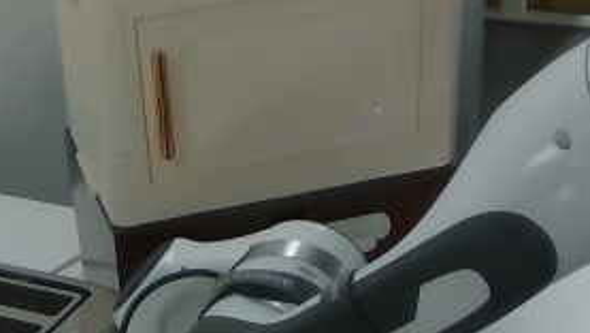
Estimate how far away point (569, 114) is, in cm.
67.8
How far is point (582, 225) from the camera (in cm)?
68.9
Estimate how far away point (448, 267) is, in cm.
70.1
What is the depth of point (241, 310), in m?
0.799
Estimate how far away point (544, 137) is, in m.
0.685
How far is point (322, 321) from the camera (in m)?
0.741
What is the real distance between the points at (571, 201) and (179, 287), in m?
0.289
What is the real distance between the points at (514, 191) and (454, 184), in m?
0.038
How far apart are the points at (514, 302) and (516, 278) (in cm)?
1.6
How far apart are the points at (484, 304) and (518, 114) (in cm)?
10.4
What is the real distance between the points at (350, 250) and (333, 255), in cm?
1.8
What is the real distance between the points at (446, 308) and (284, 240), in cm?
16.7
